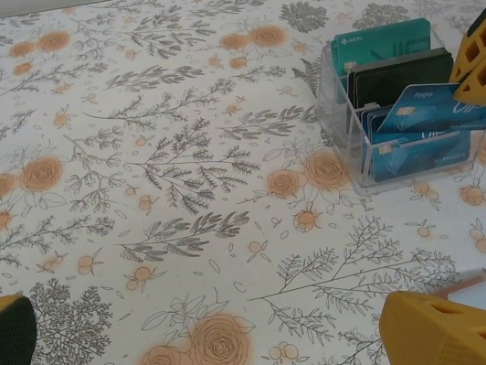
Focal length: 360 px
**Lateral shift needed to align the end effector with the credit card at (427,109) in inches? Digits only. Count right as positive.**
6.5

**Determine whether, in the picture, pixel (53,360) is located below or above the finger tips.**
below

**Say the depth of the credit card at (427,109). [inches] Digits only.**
10.4

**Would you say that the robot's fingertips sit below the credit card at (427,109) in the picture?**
yes

